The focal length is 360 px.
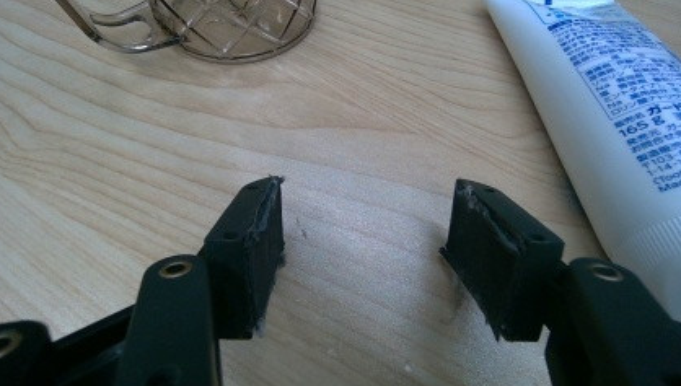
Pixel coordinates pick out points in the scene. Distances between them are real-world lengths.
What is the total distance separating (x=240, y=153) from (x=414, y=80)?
0.075 metres

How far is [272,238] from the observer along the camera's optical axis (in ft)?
0.276

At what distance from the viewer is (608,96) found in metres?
0.100

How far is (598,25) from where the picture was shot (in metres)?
0.119

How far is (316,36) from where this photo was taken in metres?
0.157

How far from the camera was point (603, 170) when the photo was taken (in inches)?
3.76

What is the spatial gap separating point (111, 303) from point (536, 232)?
110 millimetres

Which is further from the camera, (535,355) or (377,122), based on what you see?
(377,122)

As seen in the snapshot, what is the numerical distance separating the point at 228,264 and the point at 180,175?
6.6cm

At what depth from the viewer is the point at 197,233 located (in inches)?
4.32

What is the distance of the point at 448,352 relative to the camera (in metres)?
0.094

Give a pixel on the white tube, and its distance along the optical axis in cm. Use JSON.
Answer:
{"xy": [595, 103], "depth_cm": 10.2}

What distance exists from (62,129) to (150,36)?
0.050 metres

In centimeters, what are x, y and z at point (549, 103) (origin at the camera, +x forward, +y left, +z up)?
(11.8, -7.0, 3.0)

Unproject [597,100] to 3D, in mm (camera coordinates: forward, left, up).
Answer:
(102, -74, 27)

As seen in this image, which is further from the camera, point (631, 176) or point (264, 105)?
point (264, 105)

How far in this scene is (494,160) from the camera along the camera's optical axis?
0.125m

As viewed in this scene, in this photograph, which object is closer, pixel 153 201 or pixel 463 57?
pixel 153 201
